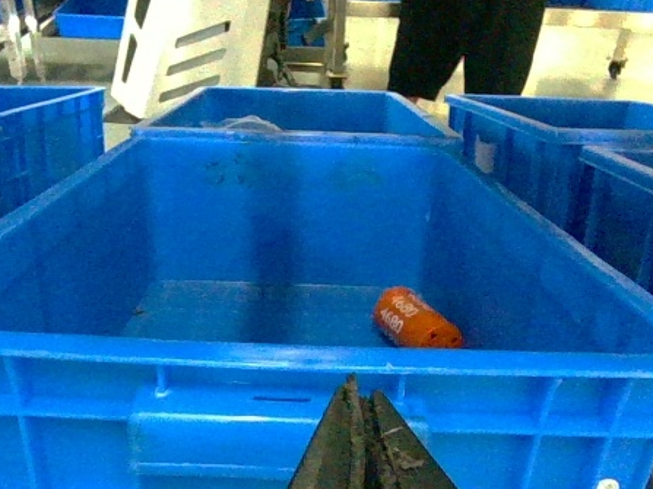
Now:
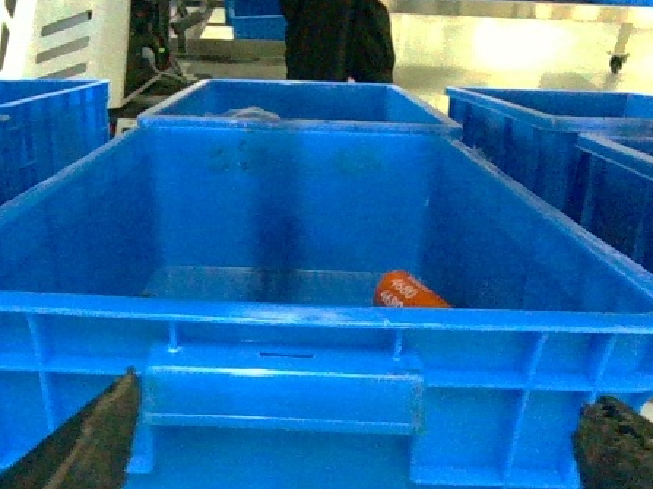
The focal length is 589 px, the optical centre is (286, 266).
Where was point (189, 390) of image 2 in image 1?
[177, 437]
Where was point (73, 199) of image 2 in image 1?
[62, 218]
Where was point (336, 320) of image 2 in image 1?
[335, 364]
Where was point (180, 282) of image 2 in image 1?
[175, 297]
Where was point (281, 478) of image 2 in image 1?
out of view
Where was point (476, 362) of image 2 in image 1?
[484, 406]
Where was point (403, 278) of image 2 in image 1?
[404, 295]
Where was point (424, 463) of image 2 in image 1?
out of view
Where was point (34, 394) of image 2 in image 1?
[13, 438]
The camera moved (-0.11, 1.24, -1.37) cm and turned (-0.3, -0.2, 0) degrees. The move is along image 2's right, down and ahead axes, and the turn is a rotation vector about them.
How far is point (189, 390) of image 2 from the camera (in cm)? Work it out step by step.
Match in image 1: (177, 437)
Lens distortion: small
Without the rotation = (177, 437) rotated by (0.3, 0.2, 0) degrees = (179, 434)
Disparity in y = 434 - 390 = 44 px
Pixels from centre = 434 - 266 = 168 px
Depth = (focal length · move down - pixels from centre · move ahead) / disparity = (589 · 1.24 - 168 · (-1.37)) / 44 = (730.36 - (-230.16)) / 44 = 960.52 / 44 = 21.8 cm
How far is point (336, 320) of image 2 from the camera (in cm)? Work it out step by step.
Match in image 1: (335, 364)
Lens distortion: small
Without the rotation = (335, 364) rotated by (0.3, 0.2, 0) degrees = (337, 361)
Disparity in y = 361 - 320 = 41 px
Pixels from centre = 361 - 266 = 95 px
Depth = (focal length · move down - pixels from centre · move ahead) / disparity = (589 · 1.24 - 95 · (-1.37)) / 41 = (730.36 - (-130.15)) / 41 = 860.51 / 41 = 21.0 cm
